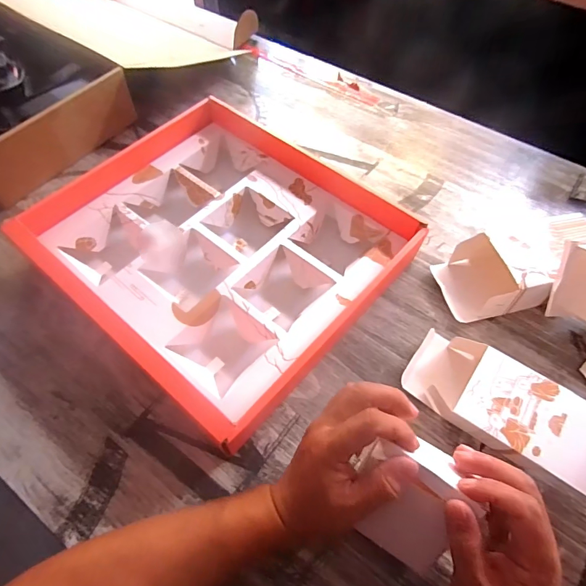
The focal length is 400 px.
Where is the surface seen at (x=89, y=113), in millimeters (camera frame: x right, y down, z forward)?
(-298, -261, 605)

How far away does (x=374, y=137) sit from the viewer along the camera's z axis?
0.671m

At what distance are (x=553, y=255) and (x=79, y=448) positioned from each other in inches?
22.03

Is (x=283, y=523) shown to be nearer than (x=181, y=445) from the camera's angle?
Yes

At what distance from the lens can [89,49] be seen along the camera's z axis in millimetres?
630

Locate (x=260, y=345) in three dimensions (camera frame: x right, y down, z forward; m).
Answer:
(-0.036, 0.059, 0.444)

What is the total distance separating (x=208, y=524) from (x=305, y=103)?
659 mm

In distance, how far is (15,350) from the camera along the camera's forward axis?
449mm

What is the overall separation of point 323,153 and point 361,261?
9.54 inches

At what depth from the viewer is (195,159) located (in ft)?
1.949

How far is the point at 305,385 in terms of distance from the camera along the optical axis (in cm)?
44.1

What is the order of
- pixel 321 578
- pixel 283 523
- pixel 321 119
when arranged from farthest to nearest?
pixel 321 119, pixel 321 578, pixel 283 523

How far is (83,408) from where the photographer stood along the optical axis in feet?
1.369

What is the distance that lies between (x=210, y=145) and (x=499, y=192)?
0.425 metres

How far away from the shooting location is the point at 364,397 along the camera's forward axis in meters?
0.322

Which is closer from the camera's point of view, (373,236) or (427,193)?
(373,236)

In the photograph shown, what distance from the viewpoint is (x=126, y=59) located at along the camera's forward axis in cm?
66.5

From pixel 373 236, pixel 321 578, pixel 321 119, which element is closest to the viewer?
pixel 321 578

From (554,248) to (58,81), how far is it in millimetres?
727

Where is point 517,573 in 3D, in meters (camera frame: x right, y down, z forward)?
(0.154, 0.192, 0.267)

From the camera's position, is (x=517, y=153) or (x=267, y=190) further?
(x=517, y=153)

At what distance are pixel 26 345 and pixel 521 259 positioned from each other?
0.575 metres

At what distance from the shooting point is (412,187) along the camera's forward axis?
2.003 feet
